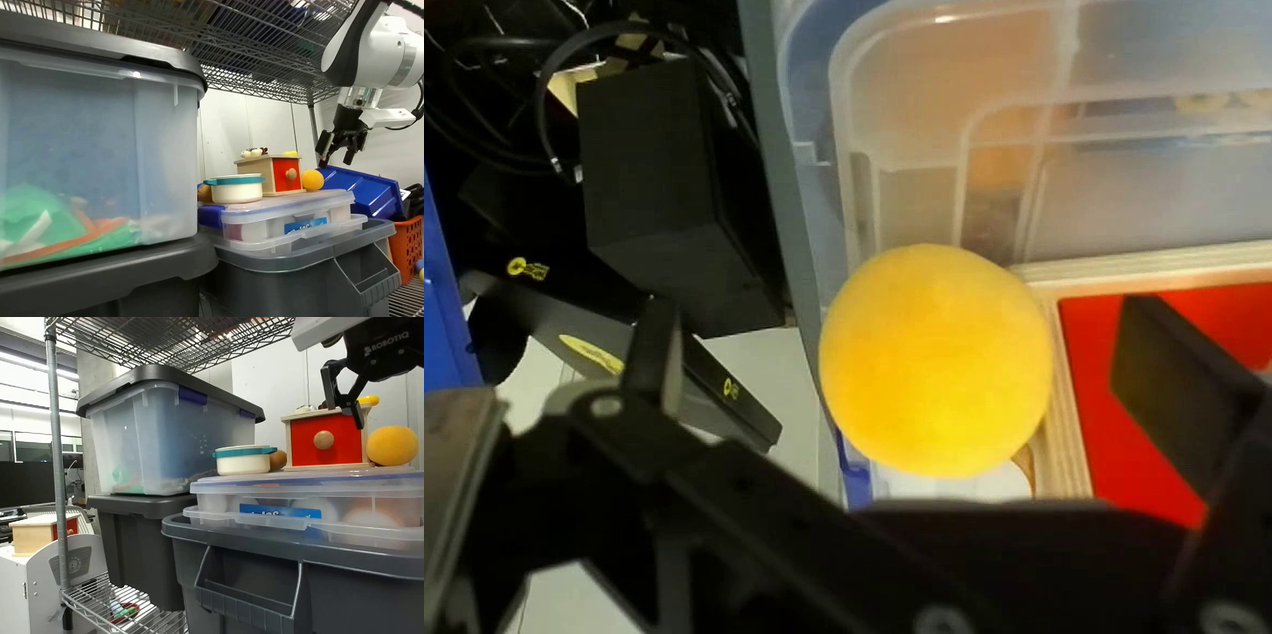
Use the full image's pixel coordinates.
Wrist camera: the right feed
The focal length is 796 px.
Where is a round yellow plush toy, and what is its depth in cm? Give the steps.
Location: (936, 360)
Edge pixels: (818, 368), (1053, 373)
Apparent size = sqrt((1053 - 818)^2 + (373 - 368)^2) = 235 px
Physical size: about 6.3 cm
Distance from the camera = focal length * physical size / apparent size = 796 * 6.3 / 235 = 21.3 cm
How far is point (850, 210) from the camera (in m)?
0.236
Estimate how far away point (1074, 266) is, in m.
0.247
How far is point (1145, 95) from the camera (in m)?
0.192
